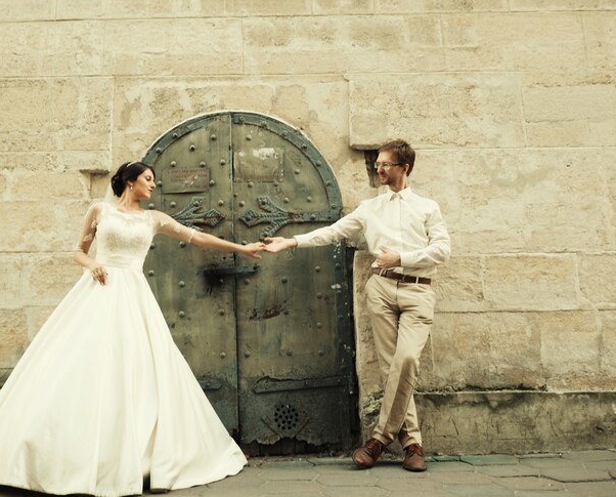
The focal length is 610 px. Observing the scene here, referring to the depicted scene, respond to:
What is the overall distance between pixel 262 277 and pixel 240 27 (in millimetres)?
1782

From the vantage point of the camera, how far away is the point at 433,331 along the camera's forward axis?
4.01 metres

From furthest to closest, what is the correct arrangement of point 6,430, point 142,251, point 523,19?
1. point 523,19
2. point 142,251
3. point 6,430

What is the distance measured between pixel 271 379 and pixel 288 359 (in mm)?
171

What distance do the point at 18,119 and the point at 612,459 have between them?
4.37 meters

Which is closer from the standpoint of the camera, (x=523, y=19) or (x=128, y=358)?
(x=128, y=358)

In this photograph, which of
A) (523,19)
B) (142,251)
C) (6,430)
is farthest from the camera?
(523,19)

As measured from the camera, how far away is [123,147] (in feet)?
13.7

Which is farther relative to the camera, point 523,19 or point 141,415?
point 523,19

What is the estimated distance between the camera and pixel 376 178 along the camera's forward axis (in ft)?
13.8

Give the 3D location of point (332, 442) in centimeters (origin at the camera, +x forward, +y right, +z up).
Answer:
(396, 16, -126)

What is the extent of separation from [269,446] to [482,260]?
1.86 m

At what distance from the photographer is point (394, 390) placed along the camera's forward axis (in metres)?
3.38

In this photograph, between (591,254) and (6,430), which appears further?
(591,254)

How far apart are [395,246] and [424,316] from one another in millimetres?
437

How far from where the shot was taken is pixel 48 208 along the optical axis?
161 inches

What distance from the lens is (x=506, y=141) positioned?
4.19 metres

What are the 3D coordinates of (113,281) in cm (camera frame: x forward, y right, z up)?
(342, -110, -18)

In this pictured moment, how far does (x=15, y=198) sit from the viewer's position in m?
4.10

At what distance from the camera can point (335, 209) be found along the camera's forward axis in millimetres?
4103

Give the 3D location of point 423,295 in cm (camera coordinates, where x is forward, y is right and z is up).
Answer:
(353, 67, -27)

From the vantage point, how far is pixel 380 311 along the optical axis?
356cm

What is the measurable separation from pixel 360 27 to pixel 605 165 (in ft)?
6.39
